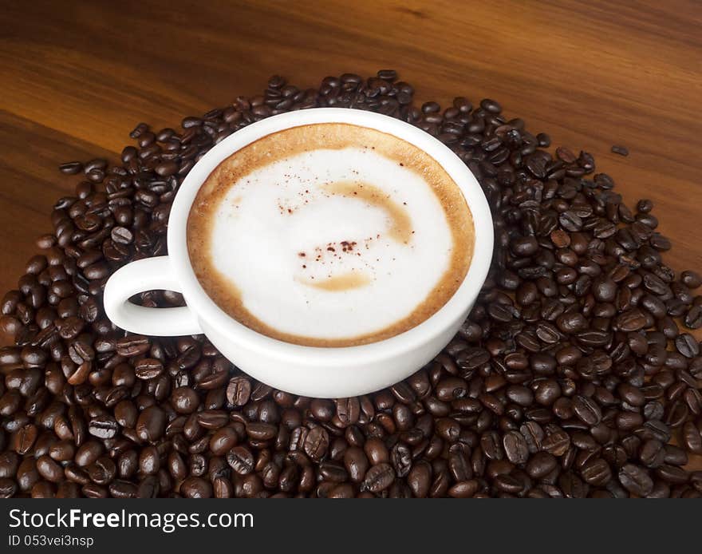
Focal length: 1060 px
Query: How far is the cappuccino foam at column 329, row 235 from me, looking through this camera? Tell me briefly.
Result: I'd estimate 13.6 inches.
Query: How far away does the white ceramic cup at column 264, row 347 sit from the point where this was shot? Tell me briefly.
Result: Depth: 12.4 inches.
Query: Give me the depth of the cup rim. Tell me briefly.
Result: 12.4 inches or so.
Query: Tell me the distance from the viewpoint to the cup handle. Tell me briefly.
Result: Estimated at 13.7 inches.
Query: Find the distance between the spot at column 362, row 322 and the camera. Tell me briefly.
Result: It's 12.9 inches away.
Query: Depth reading at the spot at column 338, row 148? Tell me briefly.
Result: Roughly 14.7 inches.
Query: What's the distance from my viewpoint to the spot at column 484, row 342? Tell me briefly.
Result: 14.7 inches.
Query: How far from the camera would you say the spot at column 554, row 461 is? Tell me briefly.
Result: The depth is 13.5 inches.
